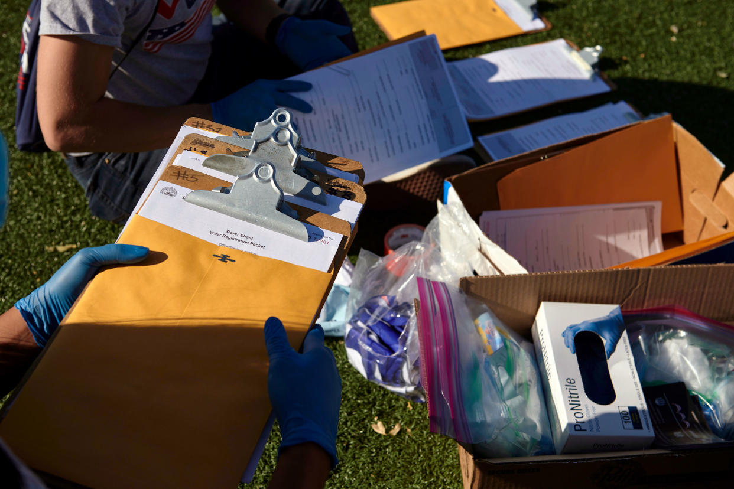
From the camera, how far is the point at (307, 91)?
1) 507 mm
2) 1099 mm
2
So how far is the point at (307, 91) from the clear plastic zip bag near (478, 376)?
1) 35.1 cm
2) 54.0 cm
2
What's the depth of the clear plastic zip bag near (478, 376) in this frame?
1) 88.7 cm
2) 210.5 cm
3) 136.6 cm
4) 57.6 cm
1
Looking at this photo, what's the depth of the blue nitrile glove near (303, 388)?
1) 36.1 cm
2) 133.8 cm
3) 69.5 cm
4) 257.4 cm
3
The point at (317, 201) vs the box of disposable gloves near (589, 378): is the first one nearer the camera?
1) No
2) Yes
2
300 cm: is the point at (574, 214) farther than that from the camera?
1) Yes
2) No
2
